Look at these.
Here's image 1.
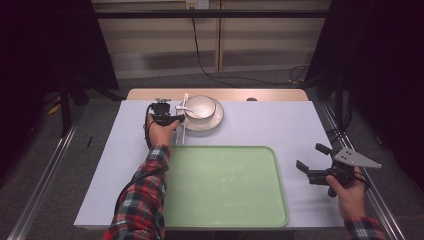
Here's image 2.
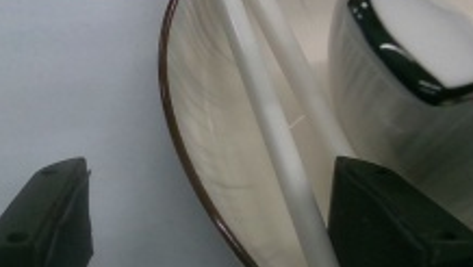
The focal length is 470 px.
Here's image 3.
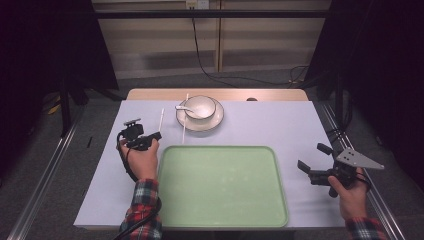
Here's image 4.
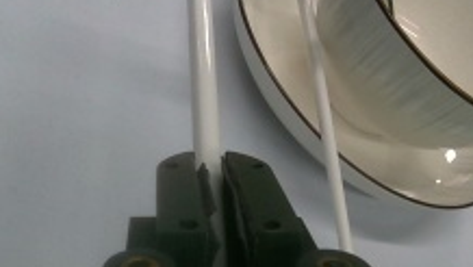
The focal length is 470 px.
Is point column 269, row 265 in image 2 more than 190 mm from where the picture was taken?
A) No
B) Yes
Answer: A
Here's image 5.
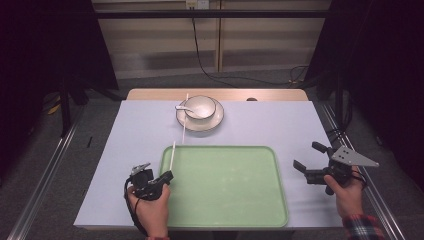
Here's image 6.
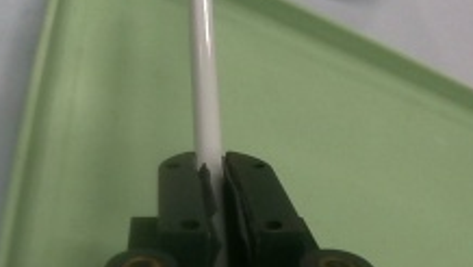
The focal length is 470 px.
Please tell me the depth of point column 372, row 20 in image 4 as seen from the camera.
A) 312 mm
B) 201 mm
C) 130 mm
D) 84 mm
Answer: B
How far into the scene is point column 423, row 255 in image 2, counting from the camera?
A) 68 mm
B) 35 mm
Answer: A
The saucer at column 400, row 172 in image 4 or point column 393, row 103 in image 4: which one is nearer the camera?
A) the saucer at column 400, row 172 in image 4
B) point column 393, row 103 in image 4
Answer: B
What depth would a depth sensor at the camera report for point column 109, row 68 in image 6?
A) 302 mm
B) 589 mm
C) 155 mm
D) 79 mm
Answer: C
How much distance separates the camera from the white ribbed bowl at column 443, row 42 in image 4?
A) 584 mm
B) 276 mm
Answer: B
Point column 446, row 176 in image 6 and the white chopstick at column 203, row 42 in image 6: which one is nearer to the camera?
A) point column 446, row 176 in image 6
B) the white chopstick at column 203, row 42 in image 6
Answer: B
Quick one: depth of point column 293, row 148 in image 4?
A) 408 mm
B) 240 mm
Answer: B
